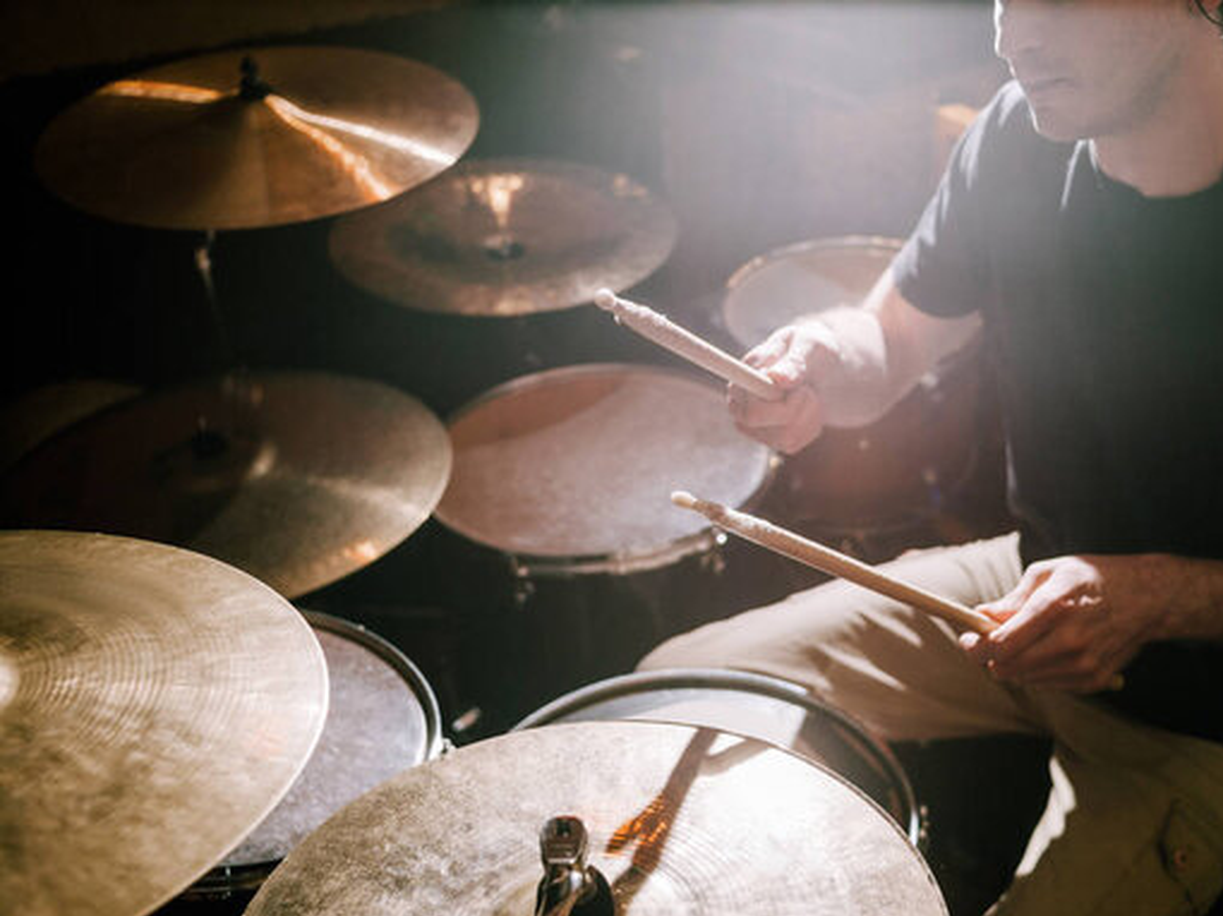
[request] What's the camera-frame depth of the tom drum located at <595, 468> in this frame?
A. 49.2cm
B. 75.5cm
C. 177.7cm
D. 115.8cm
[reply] C.
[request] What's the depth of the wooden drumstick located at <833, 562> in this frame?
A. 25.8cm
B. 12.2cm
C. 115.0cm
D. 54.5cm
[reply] C.
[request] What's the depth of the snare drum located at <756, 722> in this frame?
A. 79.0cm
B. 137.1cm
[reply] B.
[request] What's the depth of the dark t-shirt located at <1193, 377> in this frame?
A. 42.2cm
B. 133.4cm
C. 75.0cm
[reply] B.
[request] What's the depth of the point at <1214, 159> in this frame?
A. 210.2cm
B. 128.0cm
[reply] B.
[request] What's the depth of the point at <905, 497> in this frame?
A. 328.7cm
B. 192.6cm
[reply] B.
